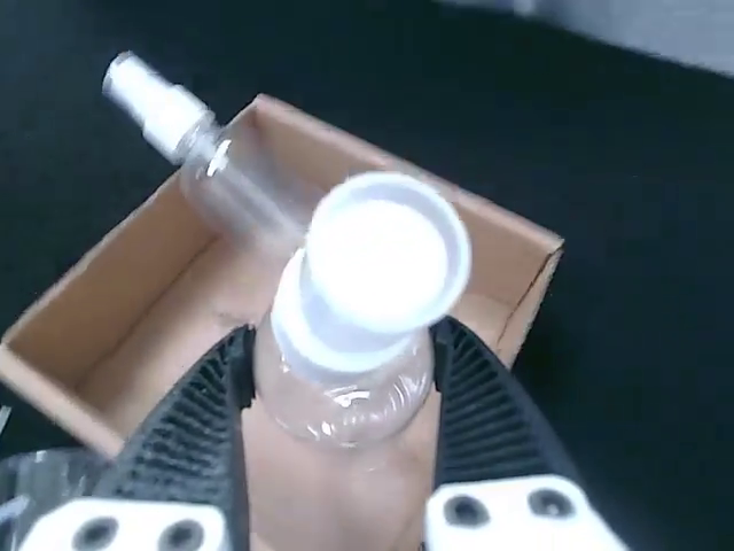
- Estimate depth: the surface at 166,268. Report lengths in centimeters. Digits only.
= 24.5
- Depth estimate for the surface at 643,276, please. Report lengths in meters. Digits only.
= 0.257
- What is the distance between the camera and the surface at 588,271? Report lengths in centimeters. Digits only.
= 25.7
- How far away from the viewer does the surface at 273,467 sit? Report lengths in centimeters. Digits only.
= 20.6
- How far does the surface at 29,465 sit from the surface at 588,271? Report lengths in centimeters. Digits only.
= 25.2
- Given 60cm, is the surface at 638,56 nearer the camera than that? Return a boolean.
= true
